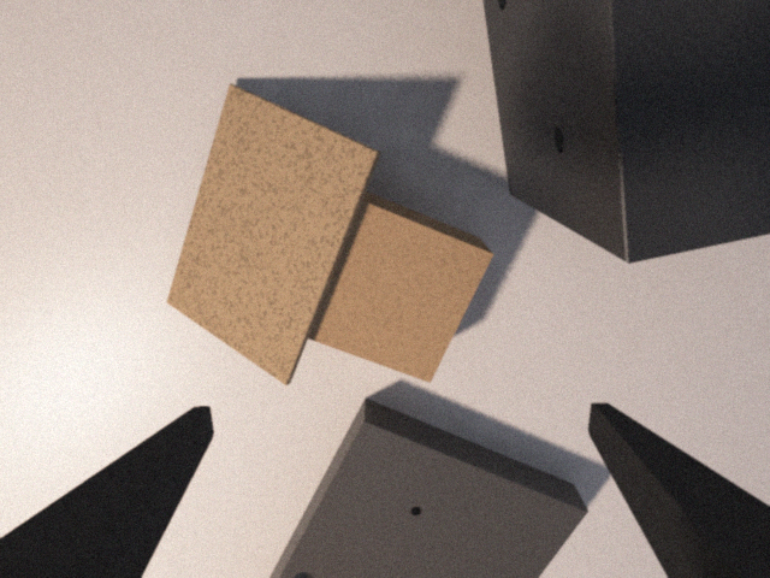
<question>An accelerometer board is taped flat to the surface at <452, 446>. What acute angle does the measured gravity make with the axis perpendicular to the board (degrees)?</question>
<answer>90</answer>
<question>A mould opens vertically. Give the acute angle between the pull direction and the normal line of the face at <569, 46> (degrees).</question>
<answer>90</answer>
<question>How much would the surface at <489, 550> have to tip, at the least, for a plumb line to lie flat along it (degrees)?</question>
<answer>90</answer>
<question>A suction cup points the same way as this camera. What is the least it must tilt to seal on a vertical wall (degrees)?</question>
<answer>71</answer>
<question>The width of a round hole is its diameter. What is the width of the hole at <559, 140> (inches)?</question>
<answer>0.3</answer>
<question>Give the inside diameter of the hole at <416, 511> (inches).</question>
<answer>0.2</answer>
